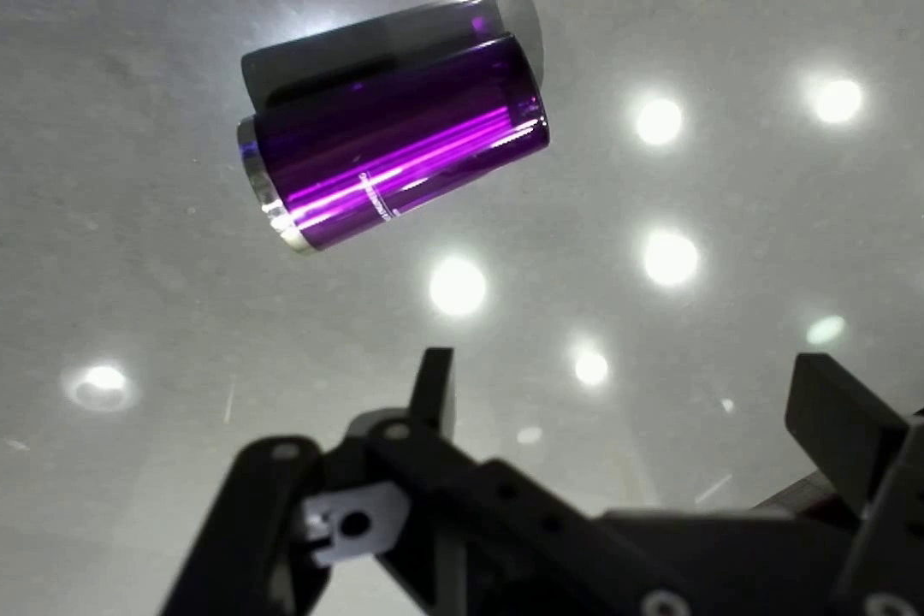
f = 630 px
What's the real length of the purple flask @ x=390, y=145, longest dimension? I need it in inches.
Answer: 6.2 inches
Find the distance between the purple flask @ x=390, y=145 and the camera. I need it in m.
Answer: 0.332 meters
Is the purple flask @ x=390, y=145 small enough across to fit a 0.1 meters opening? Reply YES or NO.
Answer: YES
